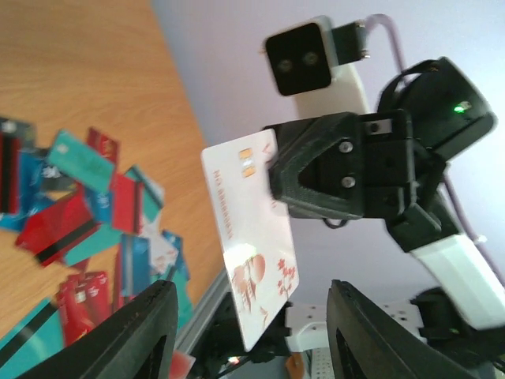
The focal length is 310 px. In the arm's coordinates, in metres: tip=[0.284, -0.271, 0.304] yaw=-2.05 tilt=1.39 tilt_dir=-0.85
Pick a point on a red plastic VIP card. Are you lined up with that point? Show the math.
Red plastic VIP card: pixel (58, 228)
Going straight down, the gripper lands: left of the image
Gap right in the image ≈ 0.076 m
Gap up in the image ≈ 0.151 m
Image right, in the arm's axes = (cos(yaw), sin(yaw)) = (cos(-2.05), sin(-2.05)) = (-0.461, -0.887)
Image up, in the arm's axes = (-sin(yaw), cos(yaw)) = (0.887, -0.461)
Move = gap right * image right + gap up * image up = 0.076 * (-0.461, -0.887) + 0.151 * (0.887, -0.461) = (0.099, -0.137) m
Target = tip + move = (0.284, -0.271) + (0.099, -0.137) = (0.383, -0.408) m
Distance to move = sqrt(0.099^2 + (-0.137)^2) = 0.169 m
Lined up (within 0.02 m)? 0.169 >= 0.02, so no
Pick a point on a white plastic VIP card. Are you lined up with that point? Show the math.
White plastic VIP card: pixel (251, 220)
Going straight down, the gripper lands: left of the image
Gap right in the image ≈ 0.011 m
Gap up in the image ≈ 0.037 m
Image right, in the arm's axes = (cos(yaw), sin(yaw)) = (cos(-2.05), sin(-2.05)) = (-0.461, -0.887)
Image up, in the arm's axes = (-sin(yaw), cos(yaw)) = (0.887, -0.461)
Move = gap right * image right + gap up * image up = 0.011 * (-0.461, -0.887) + 0.037 * (0.887, -0.461) = (0.028, -0.027) m
Target = tip + move = (0.284, -0.271) + (0.028, -0.027) = (0.312, -0.298) m
Distance to move = sqrt(0.028^2 + (-0.027)^2) = 0.039 m
Lined up (within 0.02 m)? 0.039 >= 0.02, so no
